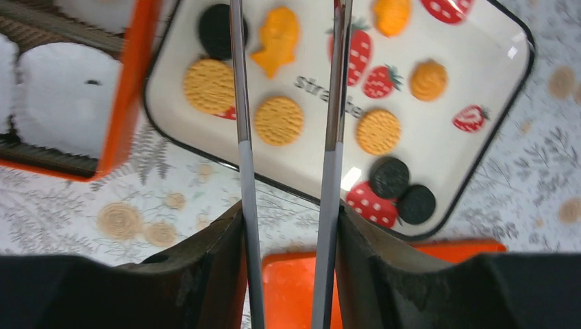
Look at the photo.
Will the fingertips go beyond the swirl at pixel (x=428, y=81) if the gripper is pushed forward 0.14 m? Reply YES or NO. NO
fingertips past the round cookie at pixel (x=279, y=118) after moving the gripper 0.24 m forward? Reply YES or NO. YES
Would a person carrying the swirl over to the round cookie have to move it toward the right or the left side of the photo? Left
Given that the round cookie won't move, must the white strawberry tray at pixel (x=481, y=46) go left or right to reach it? Left
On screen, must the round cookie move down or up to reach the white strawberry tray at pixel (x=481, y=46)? Up
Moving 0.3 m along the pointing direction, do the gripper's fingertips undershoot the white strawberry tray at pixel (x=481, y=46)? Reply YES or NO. NO
